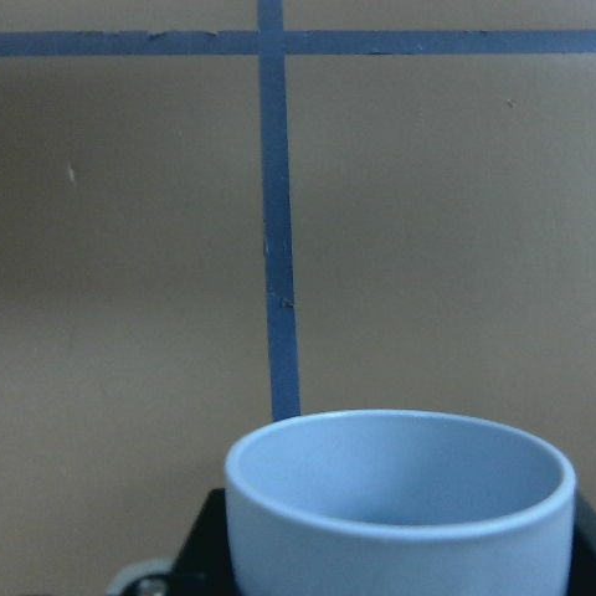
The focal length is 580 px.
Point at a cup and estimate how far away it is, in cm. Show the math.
Pixel: (355, 502)
Endpoints: (227, 502), (574, 502)
Size in the image = 574 − 227 = 347 px
Physical size ≈ 8.3 cm
Depth = focal length × physical size ÷ size in the image = 580 × 8.3 ÷ 347 = 13.9 cm
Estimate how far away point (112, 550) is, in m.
0.192
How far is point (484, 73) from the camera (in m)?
0.223
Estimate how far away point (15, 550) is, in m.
0.189
